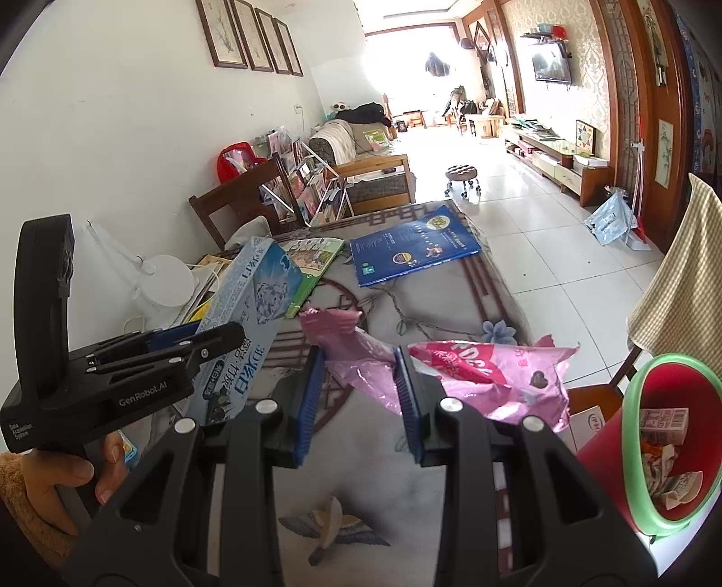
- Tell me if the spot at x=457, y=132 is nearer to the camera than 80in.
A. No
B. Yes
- A.
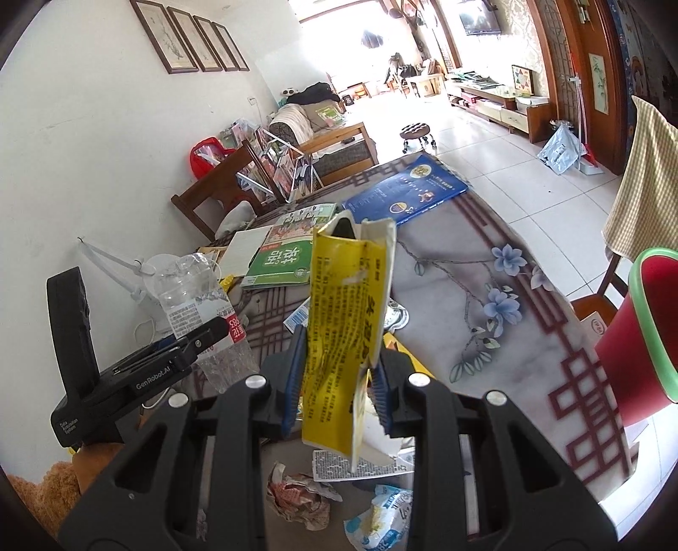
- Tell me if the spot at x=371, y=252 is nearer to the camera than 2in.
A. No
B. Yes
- A.
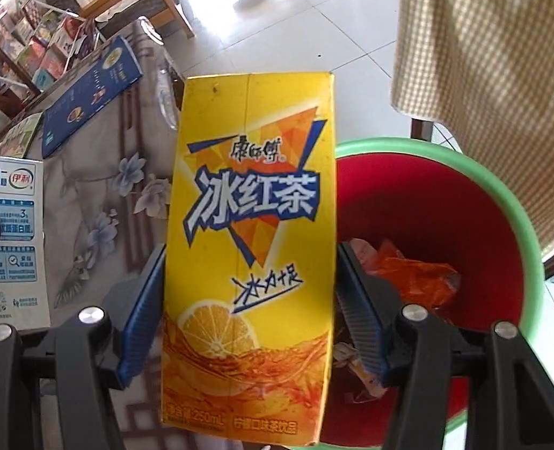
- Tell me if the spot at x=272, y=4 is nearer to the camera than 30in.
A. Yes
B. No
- B.
